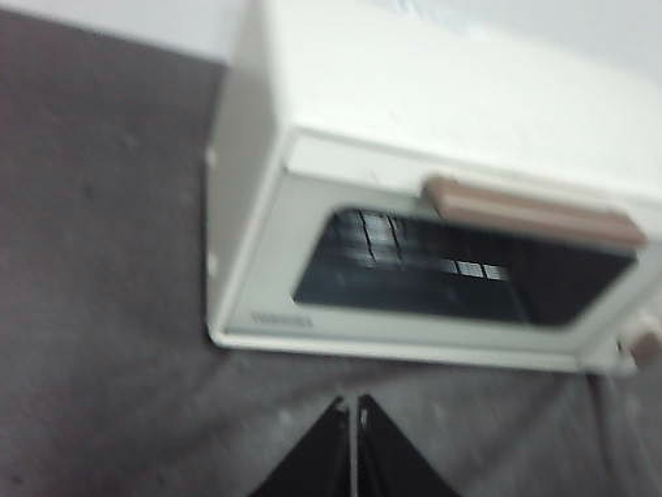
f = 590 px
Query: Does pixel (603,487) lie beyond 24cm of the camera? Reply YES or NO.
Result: YES
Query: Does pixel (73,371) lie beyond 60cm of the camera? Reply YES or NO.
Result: NO
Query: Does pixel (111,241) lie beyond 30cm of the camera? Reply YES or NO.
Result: YES
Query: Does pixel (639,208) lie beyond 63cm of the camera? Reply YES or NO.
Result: NO
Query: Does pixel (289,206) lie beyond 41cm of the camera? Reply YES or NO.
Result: NO
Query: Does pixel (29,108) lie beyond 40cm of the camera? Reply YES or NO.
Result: YES
